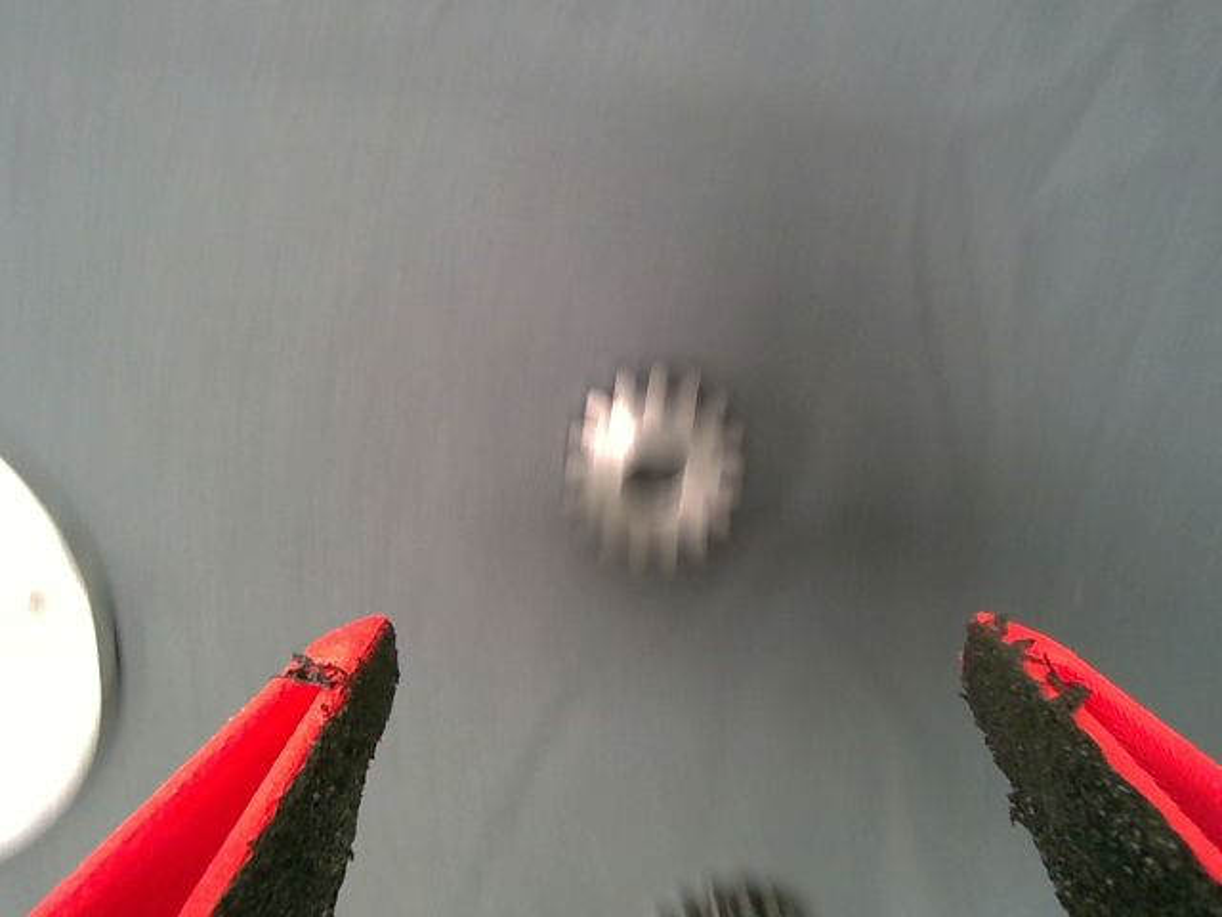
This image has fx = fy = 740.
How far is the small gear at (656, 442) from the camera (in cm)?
22.1
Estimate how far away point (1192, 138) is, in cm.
21.0
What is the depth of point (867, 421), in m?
0.213
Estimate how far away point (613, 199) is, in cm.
19.5
